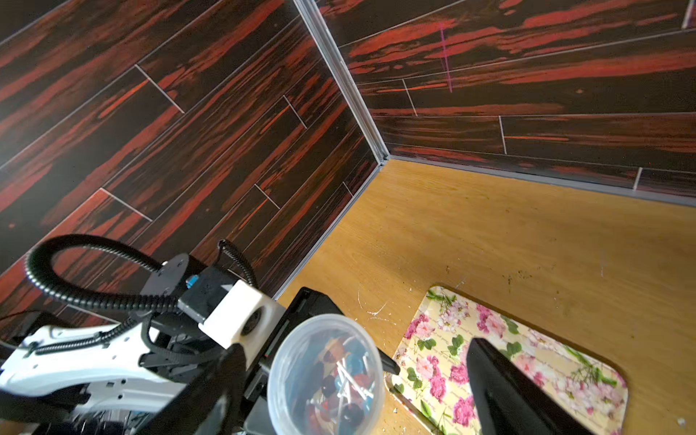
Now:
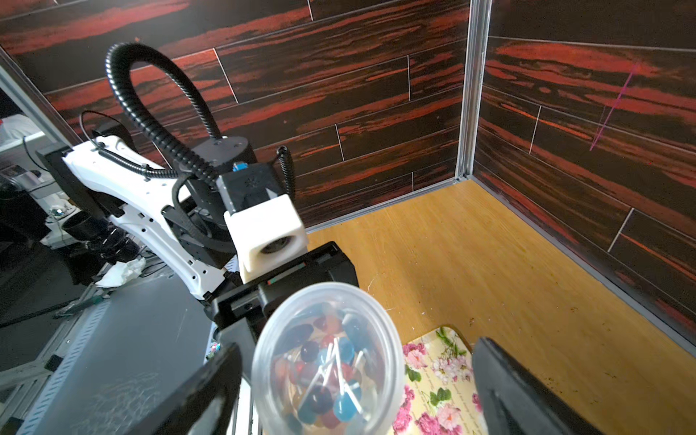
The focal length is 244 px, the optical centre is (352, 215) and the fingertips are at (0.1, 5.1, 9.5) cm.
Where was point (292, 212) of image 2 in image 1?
[250, 290]
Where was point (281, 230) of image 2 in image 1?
[249, 309]
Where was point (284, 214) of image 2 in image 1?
[245, 295]
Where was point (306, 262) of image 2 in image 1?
[289, 318]
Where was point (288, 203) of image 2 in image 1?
[244, 286]
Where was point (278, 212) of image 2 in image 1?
[239, 297]
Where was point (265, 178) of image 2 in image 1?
[216, 278]
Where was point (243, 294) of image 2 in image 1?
[250, 379]
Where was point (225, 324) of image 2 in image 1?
[246, 414]
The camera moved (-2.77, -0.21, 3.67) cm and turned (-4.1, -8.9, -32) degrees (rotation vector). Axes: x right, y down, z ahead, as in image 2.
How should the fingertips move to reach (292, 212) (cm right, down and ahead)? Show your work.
In image 1: (250, 290)
Lens distortion: small, but non-square pixels can throw off triangulation
Depth ≈ 13.1 cm
Right of the camera = (x - centre x) × depth / focal length = (292 - 352) × 13.1 / 244 = -3.2 cm
Down from the camera = (y - centre y) × depth / focal length = (212 - 215) × 13.1 / 244 = -0.2 cm
Offset = (right, down, depth) - fingertips = (-3.2, -0.2, 13.1) - (0.1, 5.1, 9.5) = (-3.3, -5.3, 3.6) cm
Is that point where the fingertips would close? no
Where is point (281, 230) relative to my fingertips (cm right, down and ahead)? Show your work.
In image 1: (249, 309)
Lens distortion: small, but non-square pixels can throw off triangulation
Depth ≈ 12.8 cm
Right of the camera = (x - centre x) × depth / focal length = (281 - 352) × 12.8 / 244 = -3.7 cm
Down from the camera = (y - centre y) × depth / focal length = (230 - 215) × 12.8 / 244 = 0.8 cm
Offset = (right, down, depth) - fingertips = (-3.7, 0.8, 12.8) - (0.1, 5.1, 9.5) = (-3.8, -4.3, 3.3) cm
Is that point where the fingertips would close? no
